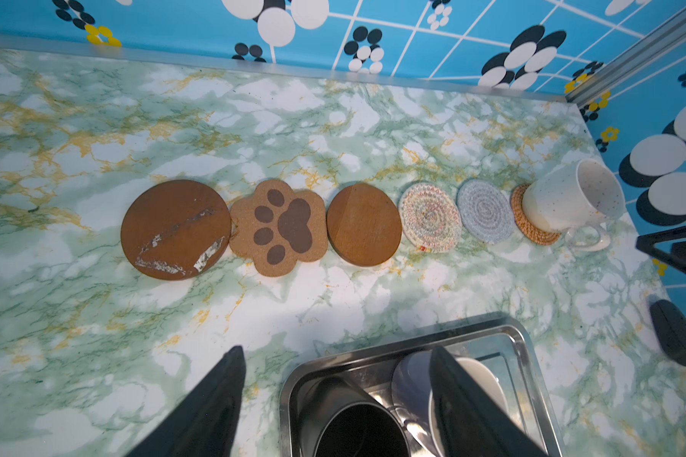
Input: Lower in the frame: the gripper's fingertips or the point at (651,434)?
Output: the point at (651,434)
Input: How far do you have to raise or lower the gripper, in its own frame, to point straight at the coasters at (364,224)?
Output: down 8.4 centimetres
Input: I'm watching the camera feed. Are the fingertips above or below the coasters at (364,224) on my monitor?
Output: below
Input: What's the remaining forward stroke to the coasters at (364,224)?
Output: about 25.1 centimetres
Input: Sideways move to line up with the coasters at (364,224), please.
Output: right 4.5 centimetres
